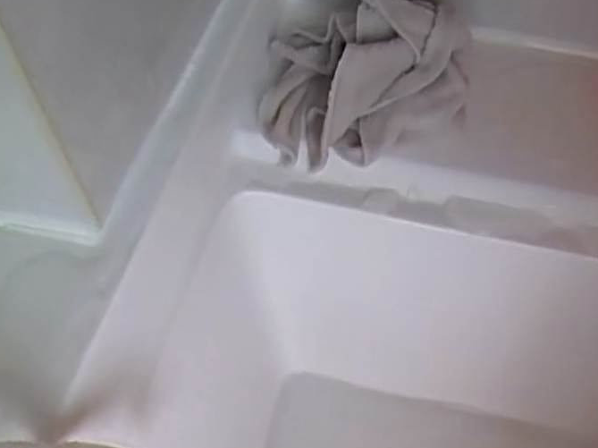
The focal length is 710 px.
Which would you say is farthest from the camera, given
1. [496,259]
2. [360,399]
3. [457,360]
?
[360,399]

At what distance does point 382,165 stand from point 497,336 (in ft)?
0.437

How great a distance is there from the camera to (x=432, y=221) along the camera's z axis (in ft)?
1.157

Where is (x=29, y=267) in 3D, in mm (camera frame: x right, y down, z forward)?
(-107, 17, 297)

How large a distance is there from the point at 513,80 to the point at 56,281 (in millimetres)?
261

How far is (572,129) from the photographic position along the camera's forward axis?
371 millimetres

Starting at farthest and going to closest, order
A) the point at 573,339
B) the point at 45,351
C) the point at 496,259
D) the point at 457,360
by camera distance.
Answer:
the point at 457,360, the point at 573,339, the point at 496,259, the point at 45,351

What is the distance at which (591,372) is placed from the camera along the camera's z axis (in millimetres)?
414

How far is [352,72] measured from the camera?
33.9 cm

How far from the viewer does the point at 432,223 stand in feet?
1.155

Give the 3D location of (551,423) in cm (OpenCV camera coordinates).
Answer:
(16.4, 12.8, 46.0)

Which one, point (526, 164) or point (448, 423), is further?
point (448, 423)

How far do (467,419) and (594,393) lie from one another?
3.46 inches

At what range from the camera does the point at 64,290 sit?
289 millimetres

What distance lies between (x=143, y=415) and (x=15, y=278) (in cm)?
7.9

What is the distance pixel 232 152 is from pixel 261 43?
0.073m

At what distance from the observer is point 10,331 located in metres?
0.281

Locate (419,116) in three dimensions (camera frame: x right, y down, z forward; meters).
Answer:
(0.061, -0.054, 0.351)

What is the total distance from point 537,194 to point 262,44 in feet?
0.565

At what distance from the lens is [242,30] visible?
39.8 cm

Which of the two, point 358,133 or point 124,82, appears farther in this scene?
point 124,82

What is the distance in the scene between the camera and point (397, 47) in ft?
1.126

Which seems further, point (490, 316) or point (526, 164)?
point (490, 316)
